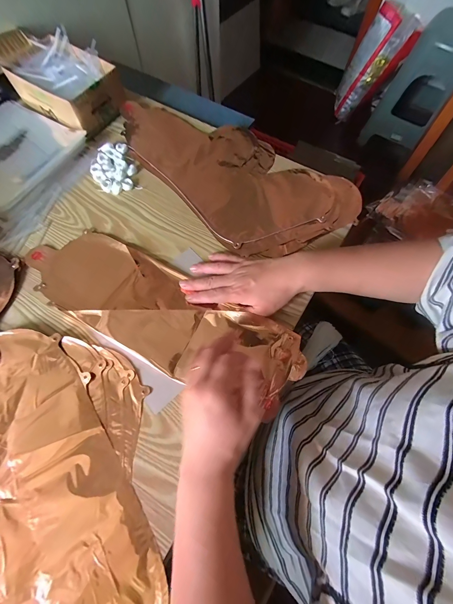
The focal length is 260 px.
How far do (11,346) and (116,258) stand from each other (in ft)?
0.611

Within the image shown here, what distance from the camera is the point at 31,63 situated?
0.517 meters

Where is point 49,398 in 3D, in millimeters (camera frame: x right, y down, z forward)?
(-231, 126, 341)

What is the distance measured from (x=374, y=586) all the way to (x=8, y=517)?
0.372m

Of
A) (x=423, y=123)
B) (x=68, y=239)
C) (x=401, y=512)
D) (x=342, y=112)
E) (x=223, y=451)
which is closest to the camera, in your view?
(x=401, y=512)

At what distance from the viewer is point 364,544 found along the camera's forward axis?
191mm

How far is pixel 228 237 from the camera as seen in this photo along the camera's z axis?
0.431 m

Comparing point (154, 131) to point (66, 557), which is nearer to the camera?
point (66, 557)

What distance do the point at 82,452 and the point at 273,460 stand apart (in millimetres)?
261

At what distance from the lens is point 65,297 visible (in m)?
0.390

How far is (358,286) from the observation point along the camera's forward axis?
343 millimetres

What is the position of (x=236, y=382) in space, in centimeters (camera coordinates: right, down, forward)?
(1.0, 8.0, 25.9)

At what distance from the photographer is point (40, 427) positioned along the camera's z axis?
1.073 feet

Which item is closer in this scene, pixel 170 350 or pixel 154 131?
pixel 170 350

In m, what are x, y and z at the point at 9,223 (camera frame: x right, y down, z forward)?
(-0.371, -0.134, 0.446)

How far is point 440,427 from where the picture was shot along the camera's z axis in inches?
8.15

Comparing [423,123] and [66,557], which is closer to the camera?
[66,557]

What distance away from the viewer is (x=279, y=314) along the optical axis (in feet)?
1.259

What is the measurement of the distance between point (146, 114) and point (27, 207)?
0.990ft

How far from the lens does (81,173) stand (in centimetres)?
49.3

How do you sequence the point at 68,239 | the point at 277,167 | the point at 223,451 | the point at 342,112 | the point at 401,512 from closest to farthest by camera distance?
the point at 401,512
the point at 223,451
the point at 68,239
the point at 277,167
the point at 342,112

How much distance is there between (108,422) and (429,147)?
1.142 metres

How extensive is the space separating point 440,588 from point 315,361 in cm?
38.8
